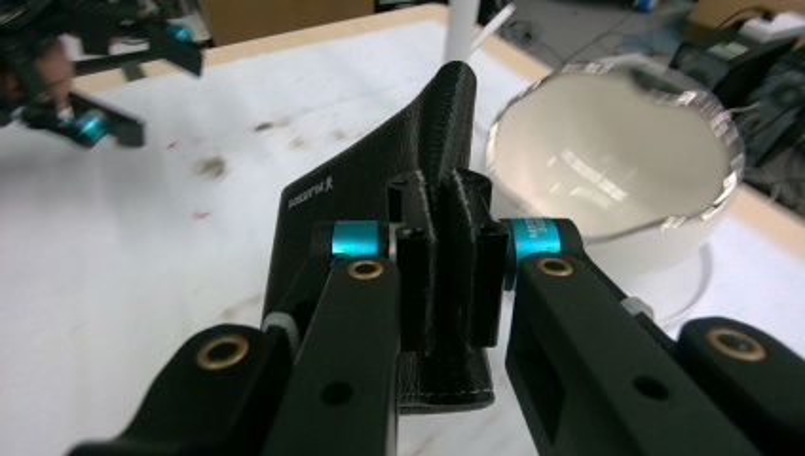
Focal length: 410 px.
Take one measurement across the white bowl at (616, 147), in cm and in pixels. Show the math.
Actual size: about 13.0 cm
Edge pixels: (510, 103), (722, 217)
Size in the image = sqrt((722 - 510)^2 + (217 - 103)^2) = 241 px
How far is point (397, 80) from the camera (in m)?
0.449
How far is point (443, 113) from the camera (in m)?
0.143
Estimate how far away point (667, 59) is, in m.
1.925
